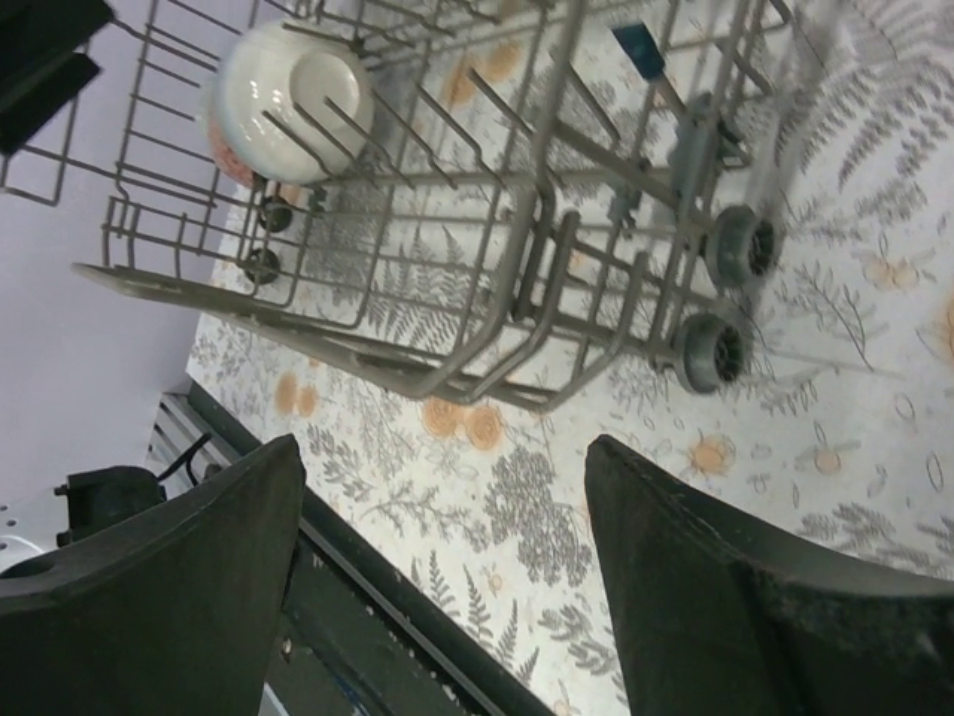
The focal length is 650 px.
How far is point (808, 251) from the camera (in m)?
0.27
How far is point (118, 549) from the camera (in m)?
0.08
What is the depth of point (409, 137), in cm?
50.4
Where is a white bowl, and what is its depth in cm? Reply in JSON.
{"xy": [288, 67], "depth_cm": 42.8}
